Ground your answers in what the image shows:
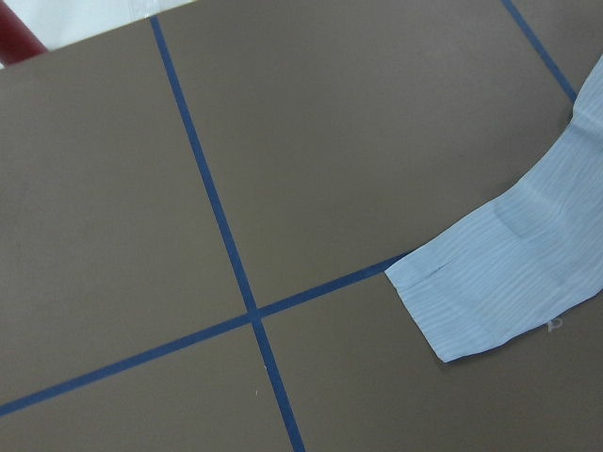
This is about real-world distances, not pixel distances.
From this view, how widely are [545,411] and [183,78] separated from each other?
485 millimetres

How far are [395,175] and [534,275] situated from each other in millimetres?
160

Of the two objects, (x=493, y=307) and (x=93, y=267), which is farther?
(x=93, y=267)

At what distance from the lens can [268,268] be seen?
42.4cm

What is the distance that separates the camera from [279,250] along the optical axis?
0.429 m

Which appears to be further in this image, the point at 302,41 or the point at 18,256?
the point at 302,41

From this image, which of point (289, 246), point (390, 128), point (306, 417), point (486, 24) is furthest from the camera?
point (486, 24)

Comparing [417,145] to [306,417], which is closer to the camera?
[306,417]

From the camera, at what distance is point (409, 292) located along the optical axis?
0.410 meters

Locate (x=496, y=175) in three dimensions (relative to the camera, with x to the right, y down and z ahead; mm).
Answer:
(195, -53, 440)

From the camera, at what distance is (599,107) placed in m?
0.450

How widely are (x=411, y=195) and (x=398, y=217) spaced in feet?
0.090

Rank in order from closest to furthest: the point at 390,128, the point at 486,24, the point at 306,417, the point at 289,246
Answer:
the point at 306,417 → the point at 289,246 → the point at 390,128 → the point at 486,24

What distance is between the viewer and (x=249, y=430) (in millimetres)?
384

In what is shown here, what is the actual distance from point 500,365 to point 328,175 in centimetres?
23.9

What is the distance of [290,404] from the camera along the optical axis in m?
0.389

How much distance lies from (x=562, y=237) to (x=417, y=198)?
139mm

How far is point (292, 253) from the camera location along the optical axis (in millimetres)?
427

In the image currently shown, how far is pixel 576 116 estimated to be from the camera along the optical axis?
452mm

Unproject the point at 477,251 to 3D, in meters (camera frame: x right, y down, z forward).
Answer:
(0.167, 0.022, 0.417)

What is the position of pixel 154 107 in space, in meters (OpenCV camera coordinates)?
(-0.162, -0.132, 0.479)

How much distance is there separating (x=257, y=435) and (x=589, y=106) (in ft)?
1.513

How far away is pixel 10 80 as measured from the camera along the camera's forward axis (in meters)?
0.498
